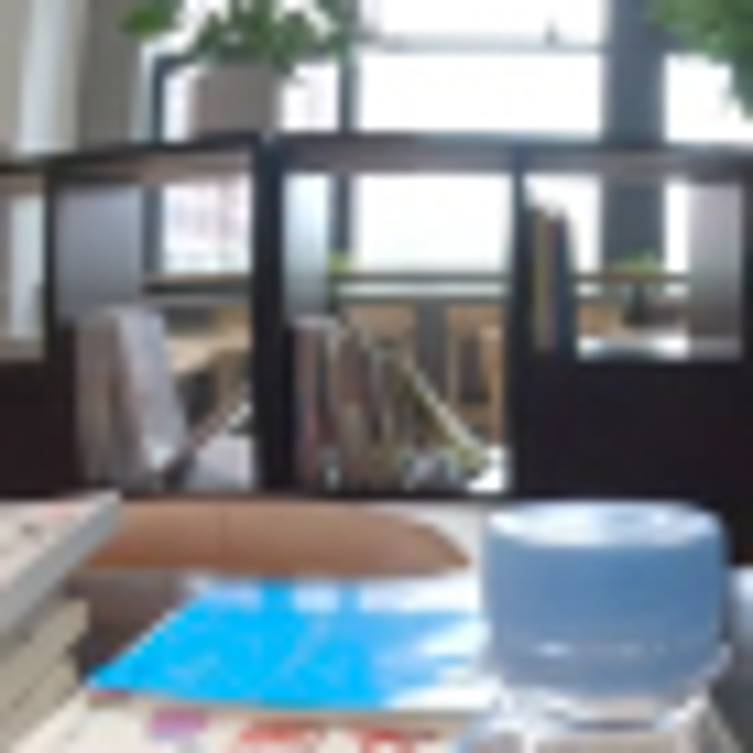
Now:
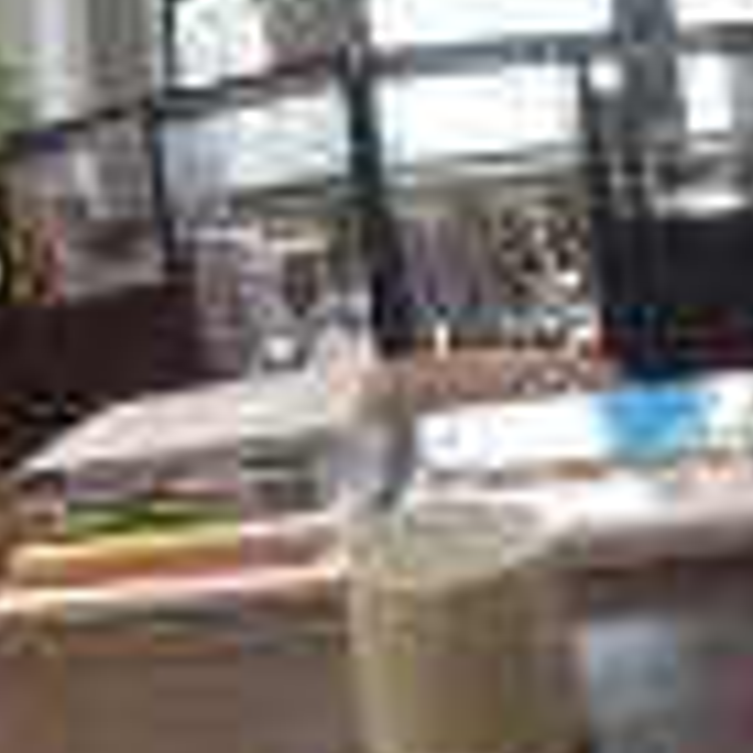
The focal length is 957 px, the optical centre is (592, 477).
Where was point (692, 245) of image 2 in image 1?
[622, 392]
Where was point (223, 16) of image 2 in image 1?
hidden
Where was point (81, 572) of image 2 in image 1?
out of view
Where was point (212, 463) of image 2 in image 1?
out of view
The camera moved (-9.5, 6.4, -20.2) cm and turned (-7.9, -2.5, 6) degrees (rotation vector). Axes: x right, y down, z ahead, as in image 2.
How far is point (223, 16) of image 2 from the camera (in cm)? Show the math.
Match in image 1: hidden, so can't triangulate
Estimated depth ≈ 549.6 cm
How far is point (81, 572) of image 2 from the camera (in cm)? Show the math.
Match in image 1: out of view, so can't triangulate
Estimated depth ≈ 52.3 cm
